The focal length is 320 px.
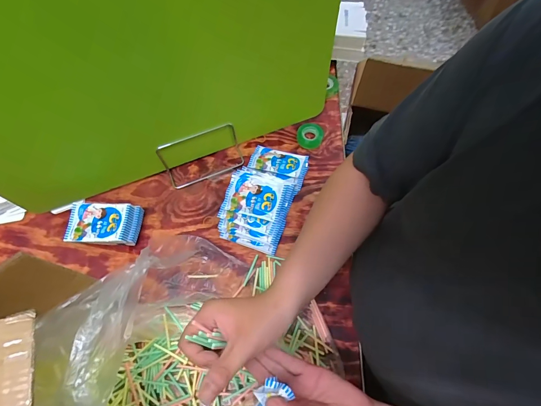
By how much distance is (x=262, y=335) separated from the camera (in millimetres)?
319

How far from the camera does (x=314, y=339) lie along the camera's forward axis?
1.621 feet

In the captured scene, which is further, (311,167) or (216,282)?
(311,167)

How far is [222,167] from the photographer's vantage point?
0.633 metres

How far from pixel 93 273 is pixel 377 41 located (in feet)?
5.206

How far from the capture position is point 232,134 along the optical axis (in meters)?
0.606

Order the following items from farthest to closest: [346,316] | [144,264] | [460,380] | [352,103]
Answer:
[352,103] > [346,316] > [144,264] > [460,380]

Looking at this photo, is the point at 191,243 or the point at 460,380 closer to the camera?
the point at 460,380

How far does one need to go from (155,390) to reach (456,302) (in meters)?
0.430

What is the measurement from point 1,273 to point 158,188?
31.8 centimetres

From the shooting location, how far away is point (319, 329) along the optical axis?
1.648ft

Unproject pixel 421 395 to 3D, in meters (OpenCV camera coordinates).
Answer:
(0.171, 0.218, 0.361)

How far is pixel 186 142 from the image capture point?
57.3cm

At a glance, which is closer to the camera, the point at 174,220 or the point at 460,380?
the point at 460,380

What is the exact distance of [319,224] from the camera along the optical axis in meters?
0.400

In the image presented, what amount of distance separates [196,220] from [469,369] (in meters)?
0.453

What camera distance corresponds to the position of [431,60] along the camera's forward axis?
5.021 ft

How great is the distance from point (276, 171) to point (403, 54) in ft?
4.422

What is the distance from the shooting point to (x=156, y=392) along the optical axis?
472mm

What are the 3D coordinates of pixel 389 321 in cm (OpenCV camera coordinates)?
(14.8, 14.7, 39.4)

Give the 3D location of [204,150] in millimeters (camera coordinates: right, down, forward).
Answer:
(-129, -102, 622)

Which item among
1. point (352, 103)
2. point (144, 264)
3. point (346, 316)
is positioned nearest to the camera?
point (144, 264)

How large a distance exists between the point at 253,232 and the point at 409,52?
4.788 ft
